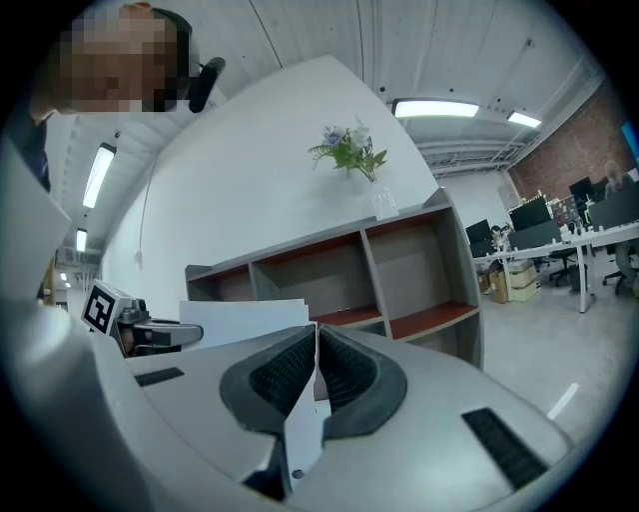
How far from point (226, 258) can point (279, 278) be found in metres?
0.263

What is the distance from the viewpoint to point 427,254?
1.391 ft

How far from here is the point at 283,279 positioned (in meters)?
0.508

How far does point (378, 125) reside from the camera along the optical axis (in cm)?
51.4

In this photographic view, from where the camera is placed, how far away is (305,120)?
588 mm

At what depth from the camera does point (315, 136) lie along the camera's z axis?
1.844ft

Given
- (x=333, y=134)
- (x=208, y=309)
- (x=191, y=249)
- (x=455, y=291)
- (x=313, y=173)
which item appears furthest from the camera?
(x=191, y=249)

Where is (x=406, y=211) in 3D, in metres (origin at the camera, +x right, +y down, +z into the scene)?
(0.287, -0.137, 0.453)

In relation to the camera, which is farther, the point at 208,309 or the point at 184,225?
the point at 184,225

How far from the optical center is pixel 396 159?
1.580 ft

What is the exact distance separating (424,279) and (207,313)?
552mm

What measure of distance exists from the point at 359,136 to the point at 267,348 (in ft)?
1.493

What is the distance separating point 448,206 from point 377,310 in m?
0.327

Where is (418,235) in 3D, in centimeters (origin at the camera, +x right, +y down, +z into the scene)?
(31.8, -5.5, 43.7)

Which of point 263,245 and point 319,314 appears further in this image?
point 263,245

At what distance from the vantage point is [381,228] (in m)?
0.376

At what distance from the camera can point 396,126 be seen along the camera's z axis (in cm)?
49.9
